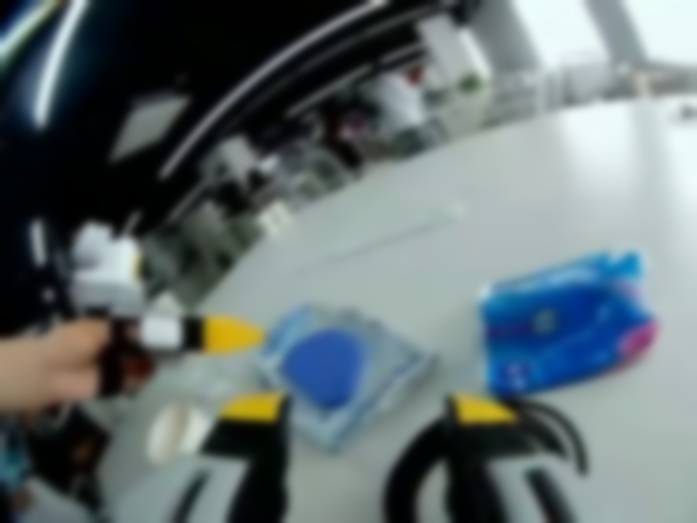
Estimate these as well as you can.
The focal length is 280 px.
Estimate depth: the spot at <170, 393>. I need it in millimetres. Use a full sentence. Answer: The range from the camera to the spot at <170, 393> is 385 millimetres.
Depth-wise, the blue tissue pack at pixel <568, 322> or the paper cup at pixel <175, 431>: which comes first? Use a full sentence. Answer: Depth-wise, of the blue tissue pack at pixel <568, 322> and the paper cup at pixel <175, 431>, the nearer is the blue tissue pack.
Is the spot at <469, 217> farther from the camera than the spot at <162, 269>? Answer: nope
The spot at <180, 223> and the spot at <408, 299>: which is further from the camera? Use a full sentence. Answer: Of the spot at <180, 223> and the spot at <408, 299>, the one with the larger depth is the spot at <180, 223>.
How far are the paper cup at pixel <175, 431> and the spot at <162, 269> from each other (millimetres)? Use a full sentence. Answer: Going straight from the paper cup at pixel <175, 431> to the spot at <162, 269> covers 5743 millimetres.
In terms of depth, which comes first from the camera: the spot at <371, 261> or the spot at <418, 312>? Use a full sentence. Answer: Of the spot at <371, 261> and the spot at <418, 312>, the camera is closer to the spot at <418, 312>.
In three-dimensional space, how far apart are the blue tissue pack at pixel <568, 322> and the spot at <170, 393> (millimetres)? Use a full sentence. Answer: The real-world distance between the blue tissue pack at pixel <568, 322> and the spot at <170, 393> is approximately 576 millimetres.
